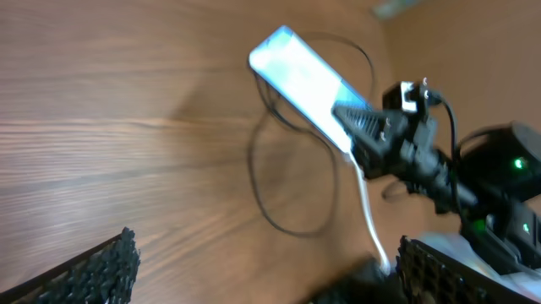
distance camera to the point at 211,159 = 46cm
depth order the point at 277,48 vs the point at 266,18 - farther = the point at 266,18
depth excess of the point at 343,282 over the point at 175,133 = 16cm
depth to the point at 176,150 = 42cm
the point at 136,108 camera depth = 39cm
